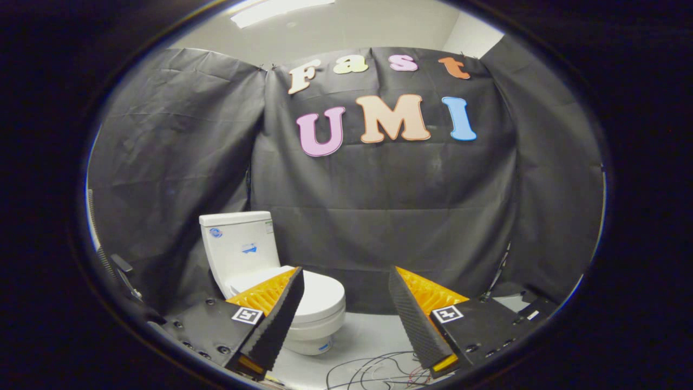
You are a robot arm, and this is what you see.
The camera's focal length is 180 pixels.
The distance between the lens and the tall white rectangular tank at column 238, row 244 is 65.4 cm.
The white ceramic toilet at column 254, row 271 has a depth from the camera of 71.5 cm.
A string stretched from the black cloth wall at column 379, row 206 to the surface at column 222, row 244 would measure 75.6 cm.
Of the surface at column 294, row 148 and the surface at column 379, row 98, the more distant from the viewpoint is the surface at column 294, row 148.
